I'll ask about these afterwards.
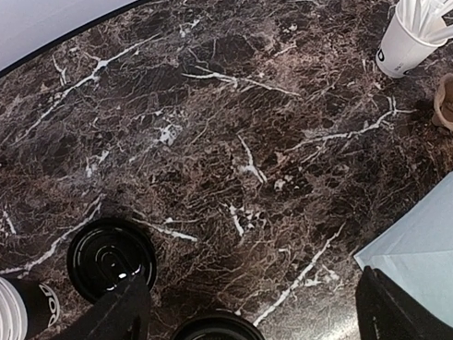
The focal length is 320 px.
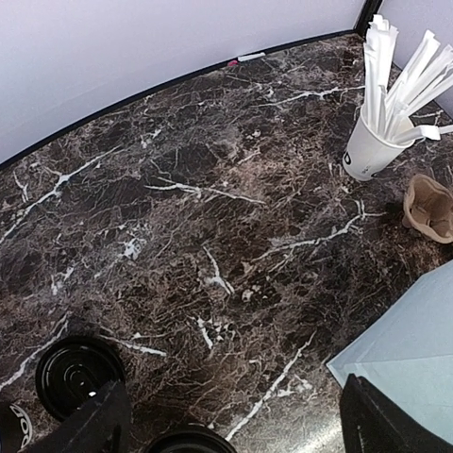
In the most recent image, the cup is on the right.
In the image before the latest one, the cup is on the right.
